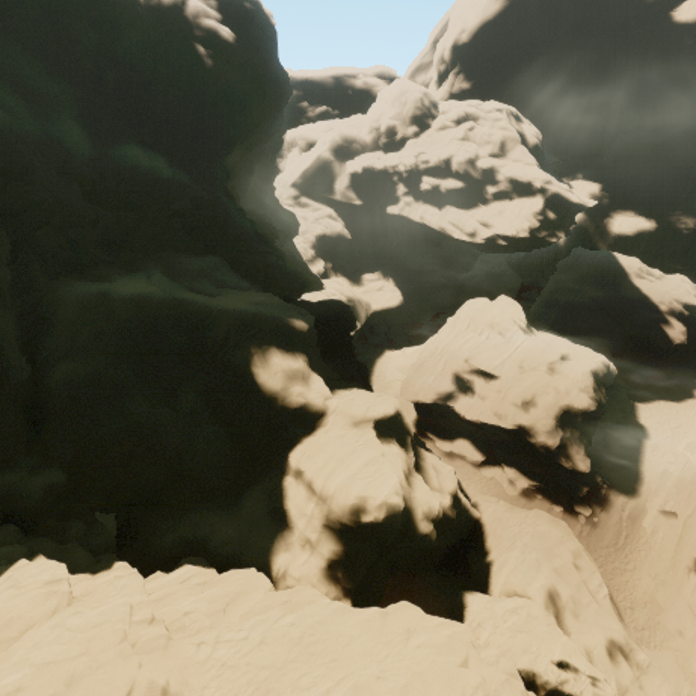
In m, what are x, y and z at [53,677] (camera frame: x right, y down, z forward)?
(-7.76, 8.65, 12.54)

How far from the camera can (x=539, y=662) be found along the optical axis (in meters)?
18.9

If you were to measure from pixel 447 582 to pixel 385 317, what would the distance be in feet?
112

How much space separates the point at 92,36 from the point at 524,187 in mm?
43159

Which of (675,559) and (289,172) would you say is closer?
(675,559)

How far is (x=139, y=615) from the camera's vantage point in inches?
587

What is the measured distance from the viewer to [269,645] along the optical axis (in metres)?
14.9

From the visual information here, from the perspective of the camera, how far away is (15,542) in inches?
670

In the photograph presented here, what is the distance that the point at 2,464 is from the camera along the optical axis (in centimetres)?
2009

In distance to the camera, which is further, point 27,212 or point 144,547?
point 27,212

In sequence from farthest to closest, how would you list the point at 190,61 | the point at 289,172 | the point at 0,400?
1. the point at 289,172
2. the point at 190,61
3. the point at 0,400

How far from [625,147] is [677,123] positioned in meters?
7.87

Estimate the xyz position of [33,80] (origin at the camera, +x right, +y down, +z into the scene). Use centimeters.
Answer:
(-1810, -1540, 2734)

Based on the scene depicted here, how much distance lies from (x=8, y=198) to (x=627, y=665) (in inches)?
1444

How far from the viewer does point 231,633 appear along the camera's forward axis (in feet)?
49.3

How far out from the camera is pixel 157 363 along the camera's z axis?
25370 millimetres

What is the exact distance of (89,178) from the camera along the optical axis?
28.2 meters

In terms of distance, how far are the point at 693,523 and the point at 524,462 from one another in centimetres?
1058

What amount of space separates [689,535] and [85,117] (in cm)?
4531

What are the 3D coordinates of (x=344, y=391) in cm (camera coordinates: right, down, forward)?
(-20, 247, 2745)

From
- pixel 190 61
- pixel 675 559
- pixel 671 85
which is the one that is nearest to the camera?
pixel 675 559

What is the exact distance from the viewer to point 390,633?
54.1 feet

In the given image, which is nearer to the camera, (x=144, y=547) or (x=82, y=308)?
(x=144, y=547)
